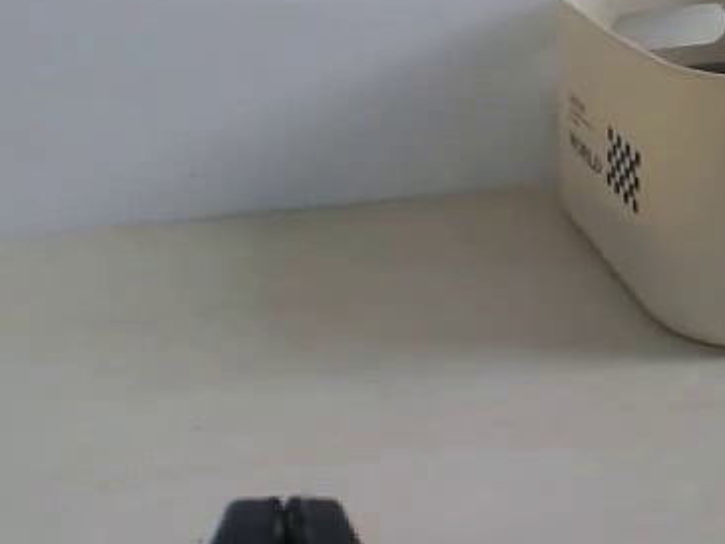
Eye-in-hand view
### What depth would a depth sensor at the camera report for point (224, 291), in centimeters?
59.9 centimetres

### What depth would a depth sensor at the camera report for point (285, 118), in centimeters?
67.1 centimetres

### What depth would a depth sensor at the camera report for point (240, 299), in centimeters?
58.8 centimetres

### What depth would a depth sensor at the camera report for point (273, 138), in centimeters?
67.6 centimetres

